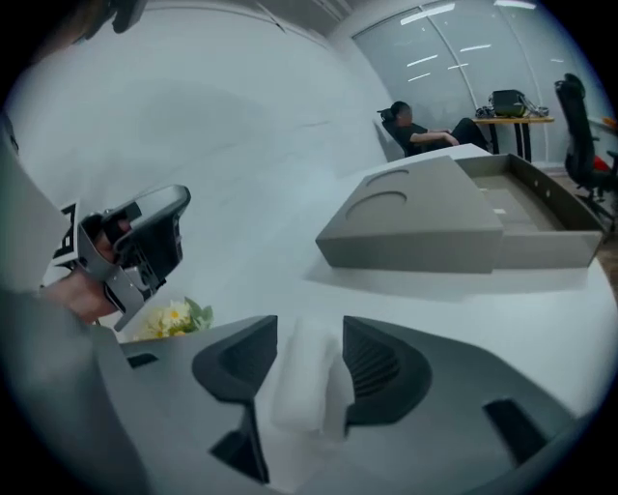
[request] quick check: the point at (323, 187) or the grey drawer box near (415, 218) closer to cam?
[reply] grey drawer box near (415, 218)
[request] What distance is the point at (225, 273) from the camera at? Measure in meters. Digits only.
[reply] 0.338
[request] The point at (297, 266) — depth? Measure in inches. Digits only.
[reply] 10.3
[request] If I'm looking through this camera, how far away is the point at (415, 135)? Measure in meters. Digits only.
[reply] 0.993
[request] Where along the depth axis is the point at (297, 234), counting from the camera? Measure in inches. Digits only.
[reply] 14.4
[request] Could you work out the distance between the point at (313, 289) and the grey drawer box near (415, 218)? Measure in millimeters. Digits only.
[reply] 153
